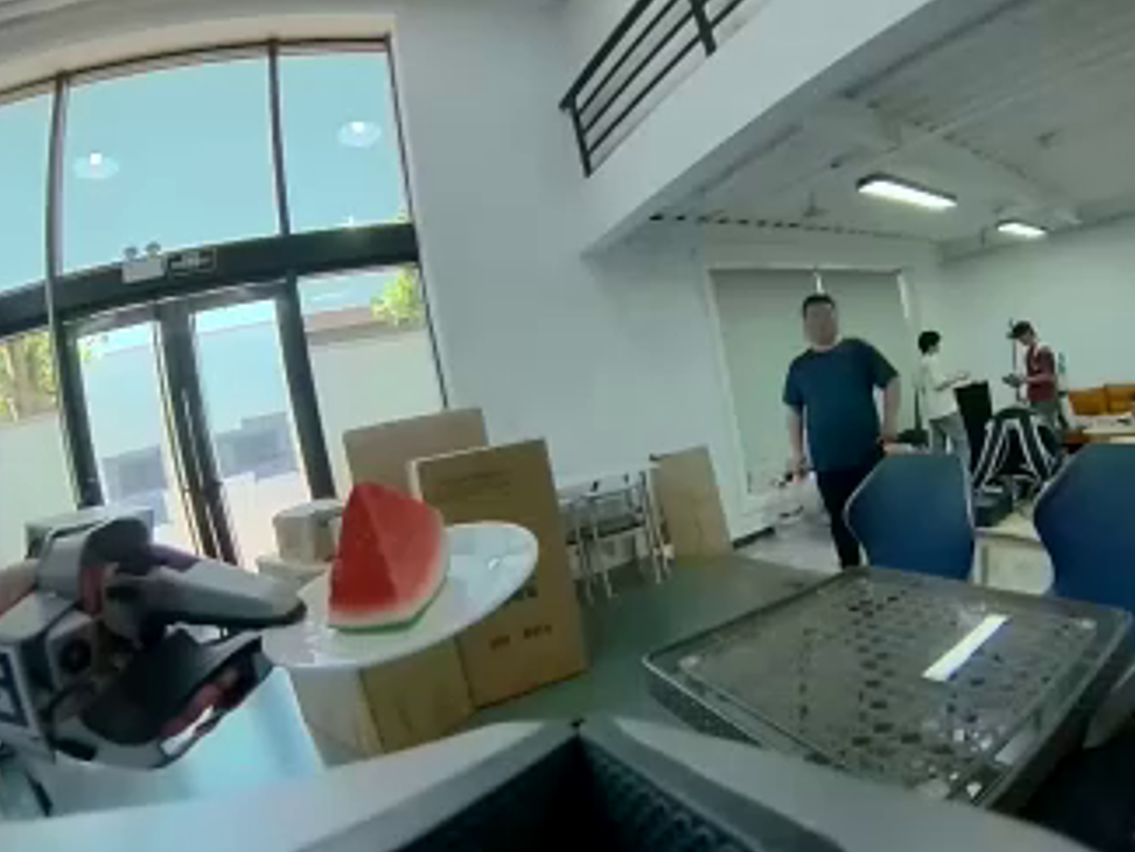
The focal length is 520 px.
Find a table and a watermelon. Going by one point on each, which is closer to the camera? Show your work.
Table: pixel (892, 654), depth ≈ 77.1 cm
Watermelon: pixel (385, 553), depth ≈ 24.4 cm
Comparison: 24.4 < 77.1
Closer: watermelon
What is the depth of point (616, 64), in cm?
316.3
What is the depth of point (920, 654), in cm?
74.4
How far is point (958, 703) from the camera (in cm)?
59.3
